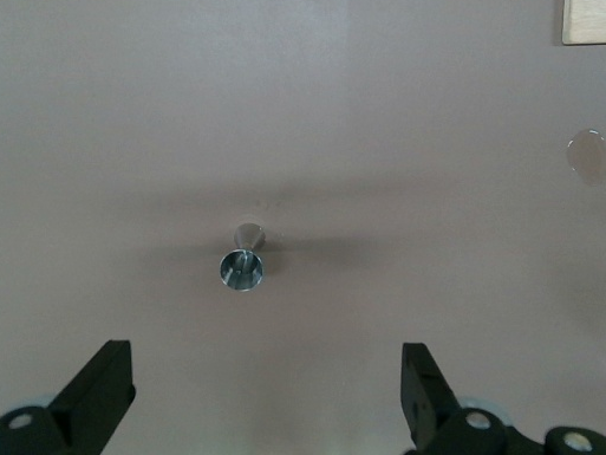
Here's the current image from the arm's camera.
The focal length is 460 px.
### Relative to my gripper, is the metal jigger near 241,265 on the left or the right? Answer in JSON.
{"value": "left"}

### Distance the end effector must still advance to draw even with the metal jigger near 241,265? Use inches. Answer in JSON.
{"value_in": 13.5}

